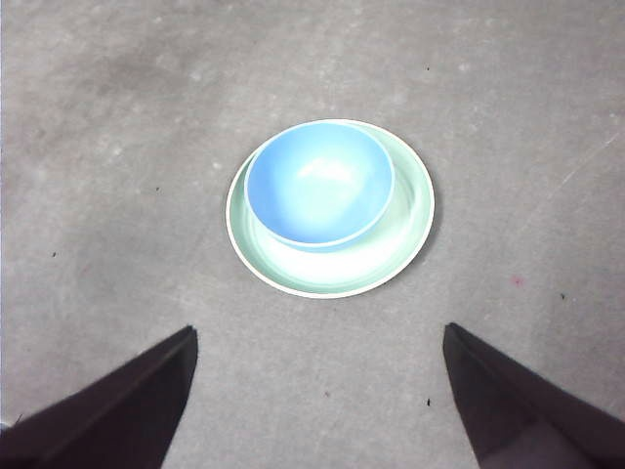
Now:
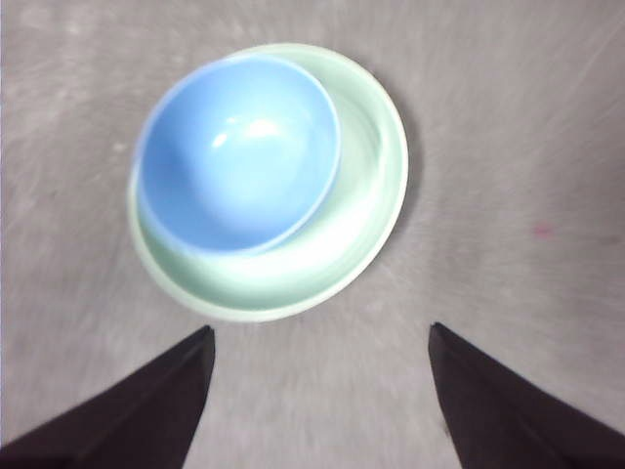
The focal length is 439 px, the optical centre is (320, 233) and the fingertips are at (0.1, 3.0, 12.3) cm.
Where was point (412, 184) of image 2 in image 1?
[432, 233]
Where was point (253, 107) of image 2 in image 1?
[333, 156]
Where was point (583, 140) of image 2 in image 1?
[554, 228]
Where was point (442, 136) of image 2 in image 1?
[457, 205]
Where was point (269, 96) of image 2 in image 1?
[343, 151]
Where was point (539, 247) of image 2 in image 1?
[512, 291]
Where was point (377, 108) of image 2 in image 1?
[416, 176]
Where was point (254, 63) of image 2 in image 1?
[341, 127]
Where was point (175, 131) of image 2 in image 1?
[274, 160]
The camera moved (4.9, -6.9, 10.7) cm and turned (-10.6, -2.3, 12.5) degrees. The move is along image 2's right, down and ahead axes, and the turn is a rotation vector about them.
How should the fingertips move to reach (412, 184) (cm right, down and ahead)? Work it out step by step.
Match in image 1: (432, 233)
Lens distortion: small
Without the rotation = (432, 233) rotated by (10.6, 2.3, -12.5) degrees = (442, 124)
Shift in y = 124 - 184 = -60 px
Pixels from centre = 124 - 233 = -109 px
Depth = (focal length * move down - pixels from centre * move ahead) / shift = (439 * (-6.9) - (-109) * 10.7) / (-60) = (-3029.1 - (-1166.3)) / (-60) = -1862.8 / (-60) = 31.0 cm
Right of the camera = (x - centre x) * depth / focal length = (412 - 320) * 31.0 / 439 = 6.5 cm
Down from the camera = (y - centre y) * depth / focal length = (184 - 233) * 31.0 / 439 = -3.5 cm
Offset = (right, down, depth) - fingertips = (6.5, -3.5, 31.0) - (0.1, 3.0, 12.3) = (6.4, -6.5, 18.7) cm
Between the fingers? no
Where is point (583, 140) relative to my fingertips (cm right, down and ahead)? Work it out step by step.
Match in image 1: (554, 228)
Lens distortion: small
Without the rotation = (554, 228) rotated by (10.6, 2.3, -12.5) degrees = (569, 89)
Shift in y = 89 - 140 = -51 px
Pixels from centre = 89 - 233 = -144 px
Depth = (focal length * move down - pixels from centre * move ahead) / shift = (439 * (-6.9) - (-144) * 10.7) / (-51) = (-3029.1 - (-1540.8)) / (-51) = -1488.3 / (-51) = 29.2 cm
Right of the camera = (x - centre x) * depth / focal length = (583 - 320) * 29.2 / 439 = 17.5 cm
Down from the camera = (y - centre y) * depth / focal length = (140 - 233) * 29.2 / 439 = -6.2 cm
Offset = (right, down, depth) - fingertips = (17.5, -6.2, 29.2) - (0.1, 3.0, 12.3) = (17.4, -9.2, 16.9) cm
Between the fingers? no
